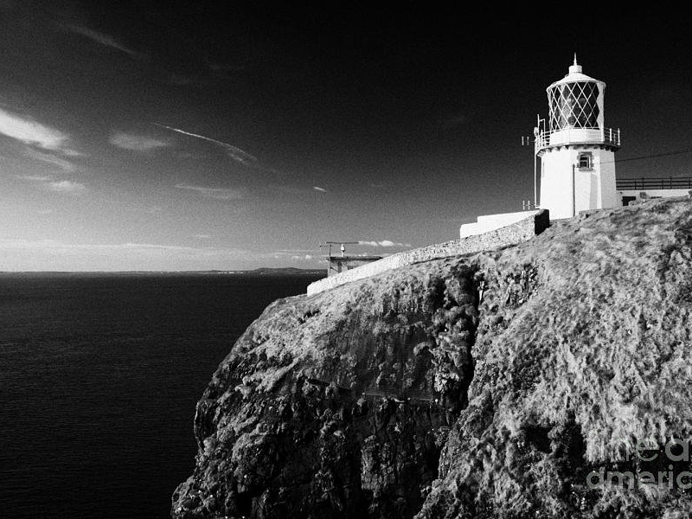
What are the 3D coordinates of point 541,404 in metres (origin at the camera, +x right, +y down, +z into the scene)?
(8.91, 6.63, 22.00)

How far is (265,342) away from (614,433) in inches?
831

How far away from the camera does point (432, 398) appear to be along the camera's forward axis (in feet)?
83.4

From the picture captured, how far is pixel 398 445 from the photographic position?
2476cm

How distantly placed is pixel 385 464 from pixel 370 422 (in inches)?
85.8

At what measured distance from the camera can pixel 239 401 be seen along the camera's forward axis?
3024 cm

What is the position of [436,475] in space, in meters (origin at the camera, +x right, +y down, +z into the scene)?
(4.40, 10.50, 23.53)

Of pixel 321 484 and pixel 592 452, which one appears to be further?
pixel 321 484

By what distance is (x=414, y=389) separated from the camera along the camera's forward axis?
25986mm

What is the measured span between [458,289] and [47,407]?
39863mm

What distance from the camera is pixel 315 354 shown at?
2904 centimetres

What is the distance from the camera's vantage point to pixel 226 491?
85.5 ft

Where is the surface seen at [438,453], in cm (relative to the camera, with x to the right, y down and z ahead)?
(457, 962, 2395)

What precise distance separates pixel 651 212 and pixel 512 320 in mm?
10397

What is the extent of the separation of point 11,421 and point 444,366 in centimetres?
3767

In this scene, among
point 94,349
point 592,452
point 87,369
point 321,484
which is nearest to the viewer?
point 592,452

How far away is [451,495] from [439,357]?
22.9 feet

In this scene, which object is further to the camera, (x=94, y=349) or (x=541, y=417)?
(x=94, y=349)

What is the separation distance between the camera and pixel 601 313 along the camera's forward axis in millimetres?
22912

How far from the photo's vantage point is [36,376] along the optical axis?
56.0m

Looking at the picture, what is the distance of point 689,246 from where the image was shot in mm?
23468

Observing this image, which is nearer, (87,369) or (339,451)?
(339,451)

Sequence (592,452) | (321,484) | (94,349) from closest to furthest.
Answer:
(592,452) < (321,484) < (94,349)
